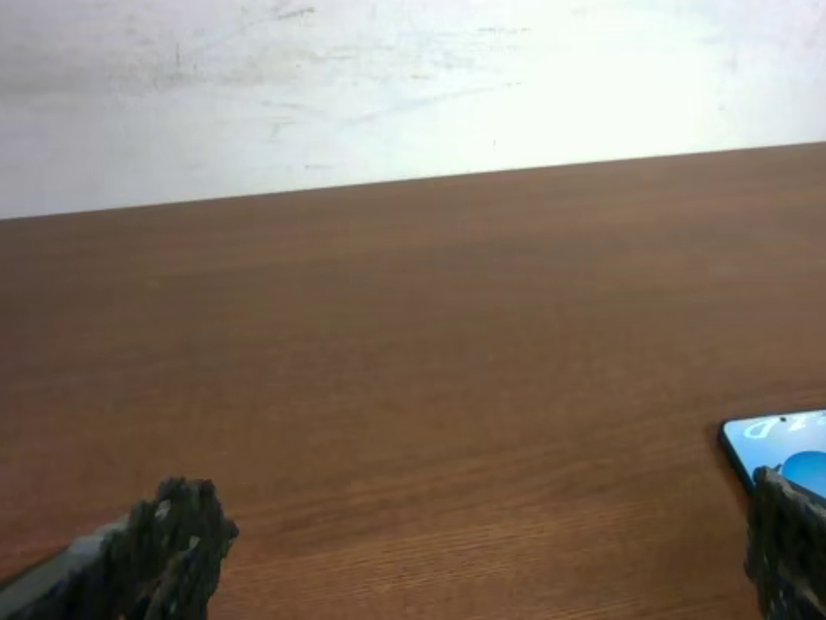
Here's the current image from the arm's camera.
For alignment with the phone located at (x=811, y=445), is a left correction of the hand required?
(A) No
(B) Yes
A
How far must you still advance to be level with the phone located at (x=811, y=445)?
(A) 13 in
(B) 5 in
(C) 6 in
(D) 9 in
C
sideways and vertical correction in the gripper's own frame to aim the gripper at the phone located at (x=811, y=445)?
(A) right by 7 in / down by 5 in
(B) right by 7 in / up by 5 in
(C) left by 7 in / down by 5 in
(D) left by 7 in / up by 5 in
A
